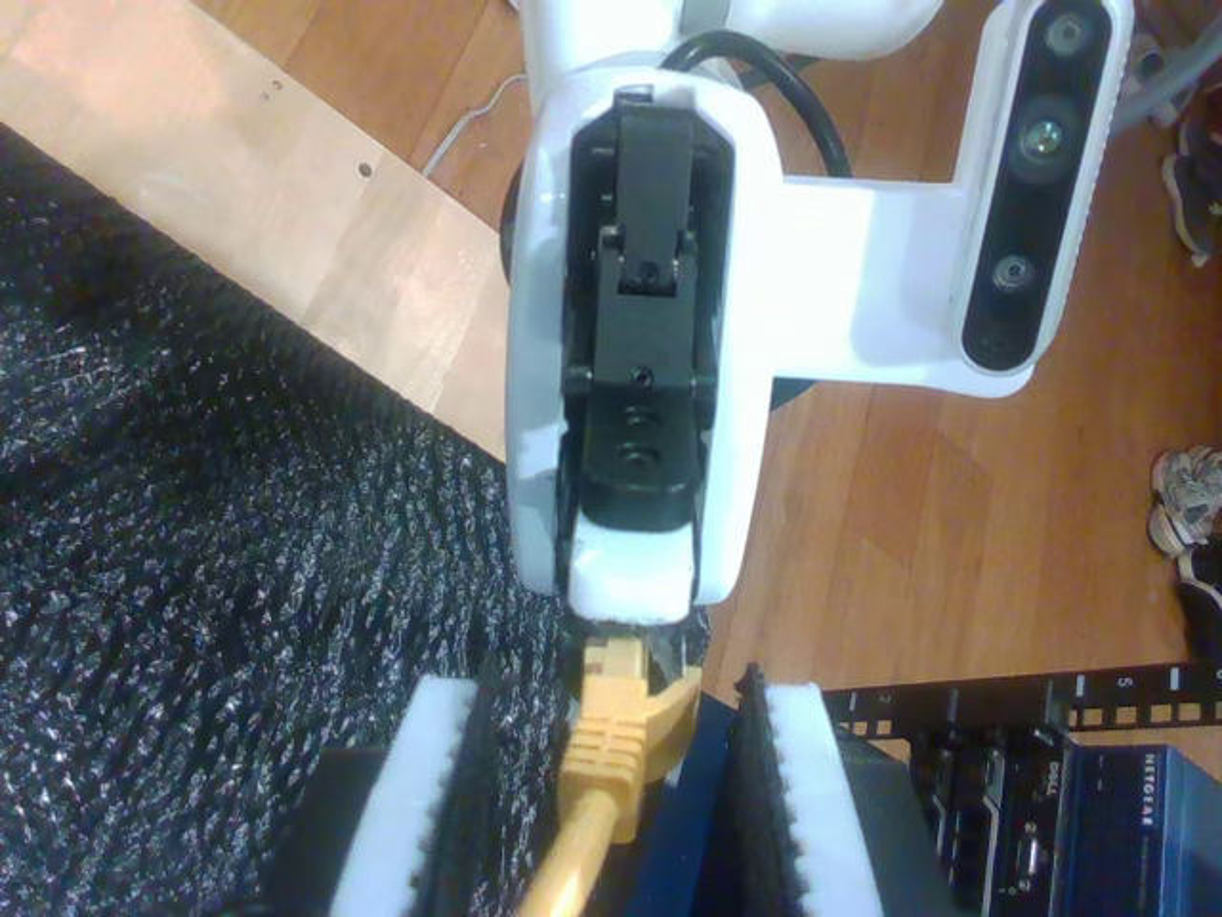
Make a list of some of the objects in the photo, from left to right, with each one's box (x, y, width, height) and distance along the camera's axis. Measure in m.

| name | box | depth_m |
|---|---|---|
| black plastic sheet | [0, 128, 567, 787] | 0.473 |
| black metal rack | [823, 663, 399, 76] | 0.508 |
| sneaker | [1148, 445, 74, 113] | 3.025 |
| sneaker | [1163, 155, 55, 112] | 3.362 |

